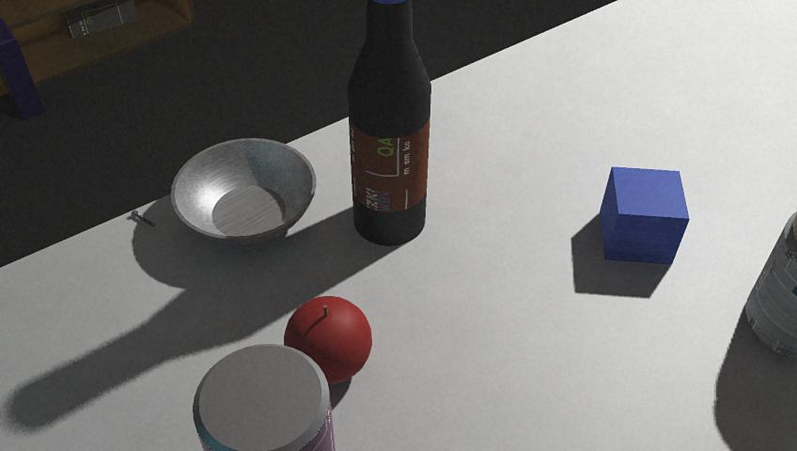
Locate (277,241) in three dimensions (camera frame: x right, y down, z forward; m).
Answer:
(-0.098, 0.013, 0.667)

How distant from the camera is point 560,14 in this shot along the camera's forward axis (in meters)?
2.152

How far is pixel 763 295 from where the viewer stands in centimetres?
58.4

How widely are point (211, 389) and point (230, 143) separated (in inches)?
11.84

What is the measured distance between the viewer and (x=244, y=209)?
2.251 feet

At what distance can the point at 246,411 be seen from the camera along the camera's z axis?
0.437m

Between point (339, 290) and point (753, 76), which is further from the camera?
point (753, 76)

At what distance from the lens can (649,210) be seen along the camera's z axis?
61.9 centimetres

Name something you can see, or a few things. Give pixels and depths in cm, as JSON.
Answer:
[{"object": "cube", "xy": [643, 215], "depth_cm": 61.6}]

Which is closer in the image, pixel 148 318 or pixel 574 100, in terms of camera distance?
pixel 148 318

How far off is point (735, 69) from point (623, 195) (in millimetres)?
296

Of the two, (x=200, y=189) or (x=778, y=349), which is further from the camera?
(x=200, y=189)

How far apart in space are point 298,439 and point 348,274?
229 millimetres

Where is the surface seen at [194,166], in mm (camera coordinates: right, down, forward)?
(-171, -49, 684)

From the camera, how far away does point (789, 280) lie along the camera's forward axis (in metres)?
0.552

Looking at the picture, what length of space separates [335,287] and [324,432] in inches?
7.88

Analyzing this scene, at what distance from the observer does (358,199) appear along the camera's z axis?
64.2 centimetres

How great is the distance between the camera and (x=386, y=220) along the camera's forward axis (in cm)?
64.2
